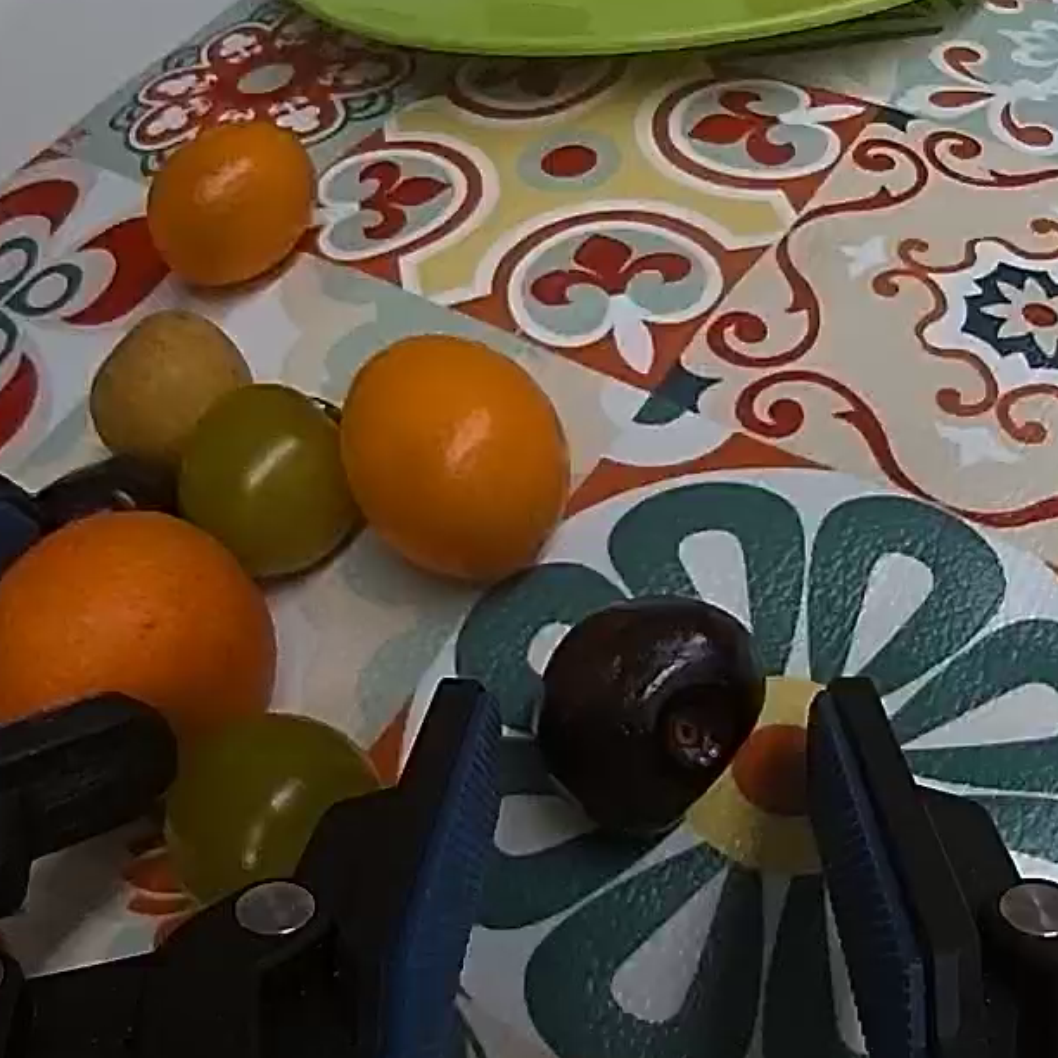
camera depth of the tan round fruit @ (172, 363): 15.4 cm.
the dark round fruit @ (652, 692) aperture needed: 2.7 cm.
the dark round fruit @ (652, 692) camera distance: 11.3 cm.
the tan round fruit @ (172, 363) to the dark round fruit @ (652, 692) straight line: 9.3 cm.
